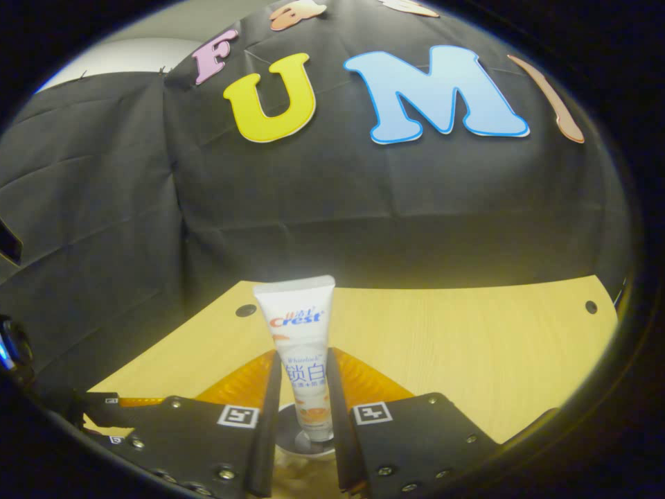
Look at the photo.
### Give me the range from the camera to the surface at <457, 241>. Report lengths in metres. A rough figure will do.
Estimated at 0.42 metres.

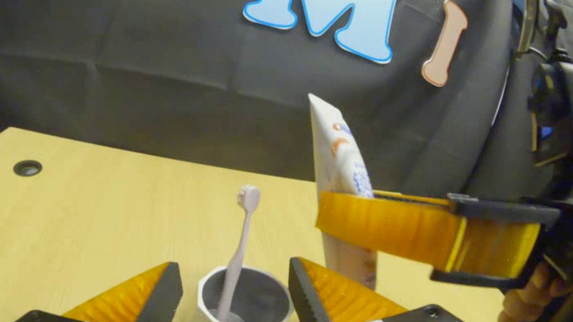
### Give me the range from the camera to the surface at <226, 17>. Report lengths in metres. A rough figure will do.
Estimated at 0.47 metres.

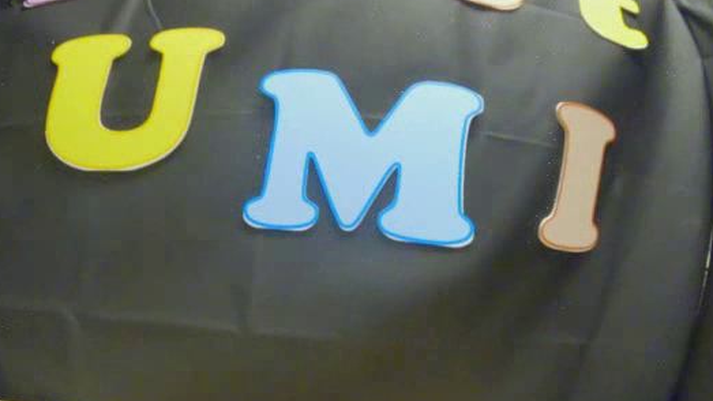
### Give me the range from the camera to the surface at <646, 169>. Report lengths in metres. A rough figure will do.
Estimated at 0.76 metres.

